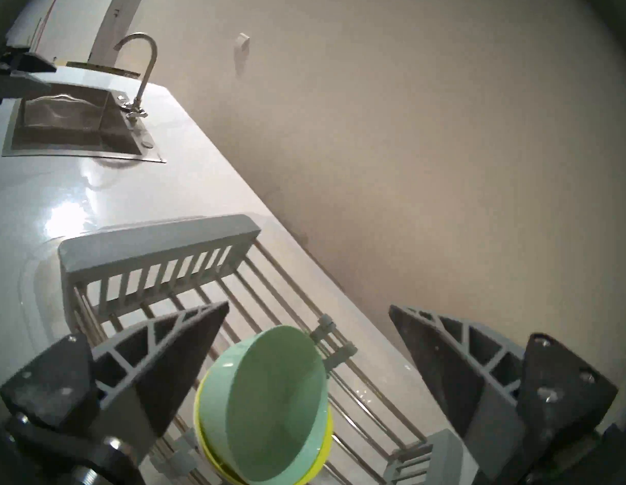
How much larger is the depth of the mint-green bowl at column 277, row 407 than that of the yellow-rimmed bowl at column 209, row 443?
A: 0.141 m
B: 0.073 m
B: 0.073 m
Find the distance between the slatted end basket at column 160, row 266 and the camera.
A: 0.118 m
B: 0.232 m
B: 0.232 m
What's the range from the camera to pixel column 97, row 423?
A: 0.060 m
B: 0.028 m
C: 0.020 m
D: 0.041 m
D: 0.041 m
